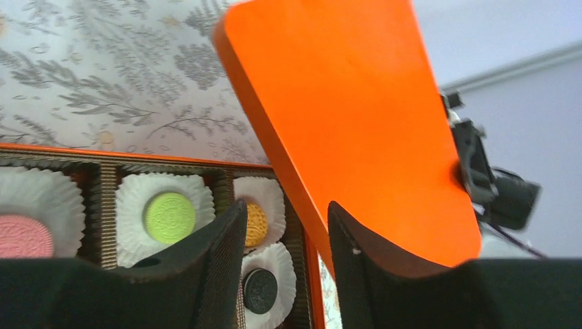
If a second camera were placed far out along the first camera's view direction, facing back at it, which object would it see as closer, the pink cookie @ (25, 236) or the black cookie @ (259, 284)?
the black cookie
To pan the camera from the paper cup @ (142, 186) toward the black cookie @ (259, 284), which way should it not turn, right or left?
left
Suppose you trimmed away the left half of the picture. Would most of the pink cookie @ (25, 236) remain?
no
Suppose the black cookie @ (259, 284) and the pink cookie @ (25, 236) were aligned directly in front of the lens, one behind the other. Which would be hidden, the pink cookie @ (25, 236) or the black cookie @ (259, 284)?
the black cookie
If the paper cup @ (142, 186) is to end up where the tan-orange cookie @ (257, 225) is now, must it go right or left in the camera view?
right
Which direction, left or right in the image, do you nudge the pink cookie @ (25, 236) to move it nearer the tan-orange cookie @ (257, 225)?
right
